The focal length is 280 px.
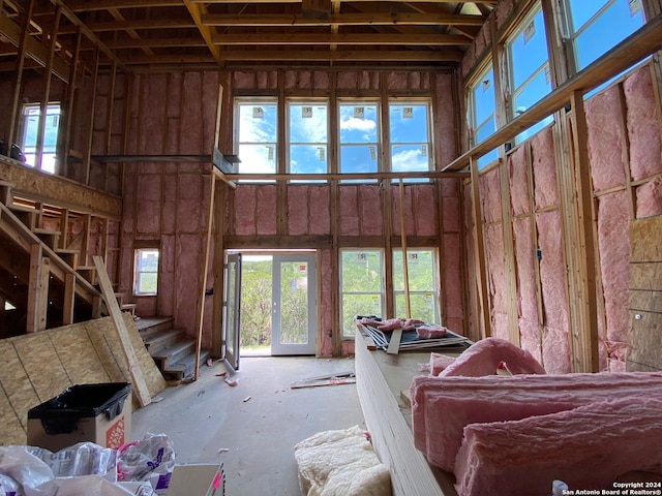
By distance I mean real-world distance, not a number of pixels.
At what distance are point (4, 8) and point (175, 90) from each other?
2702 millimetres

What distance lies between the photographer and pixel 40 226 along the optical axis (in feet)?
11.8

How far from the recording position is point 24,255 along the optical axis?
332 cm

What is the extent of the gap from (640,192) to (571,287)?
3.98 ft

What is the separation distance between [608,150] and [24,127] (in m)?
9.98

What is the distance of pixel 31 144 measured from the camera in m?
5.93

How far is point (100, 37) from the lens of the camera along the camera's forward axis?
19.4 ft

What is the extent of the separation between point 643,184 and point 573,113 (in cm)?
121

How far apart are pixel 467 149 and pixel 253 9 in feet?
17.4

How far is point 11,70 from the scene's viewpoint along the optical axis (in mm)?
6066

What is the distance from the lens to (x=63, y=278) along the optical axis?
11.8 ft

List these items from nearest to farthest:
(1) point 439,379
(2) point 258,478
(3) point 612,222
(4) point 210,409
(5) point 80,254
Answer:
(1) point 439,379 < (2) point 258,478 < (3) point 612,222 < (4) point 210,409 < (5) point 80,254

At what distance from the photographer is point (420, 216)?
19.7 feet

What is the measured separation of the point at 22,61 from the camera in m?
4.27

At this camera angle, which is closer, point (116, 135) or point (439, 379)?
point (439, 379)

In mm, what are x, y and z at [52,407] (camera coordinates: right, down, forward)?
(-1937, 1111, 1963)

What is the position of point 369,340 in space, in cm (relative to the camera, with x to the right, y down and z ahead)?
(39, 93, 283)

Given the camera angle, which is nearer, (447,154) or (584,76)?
(584,76)

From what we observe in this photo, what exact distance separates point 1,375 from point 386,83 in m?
7.35

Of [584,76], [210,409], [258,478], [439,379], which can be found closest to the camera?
[439,379]

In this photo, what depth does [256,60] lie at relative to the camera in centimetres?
598

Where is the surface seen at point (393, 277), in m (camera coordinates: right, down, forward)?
(1.31, 0.62, 5.93)

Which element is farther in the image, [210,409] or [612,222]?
[210,409]
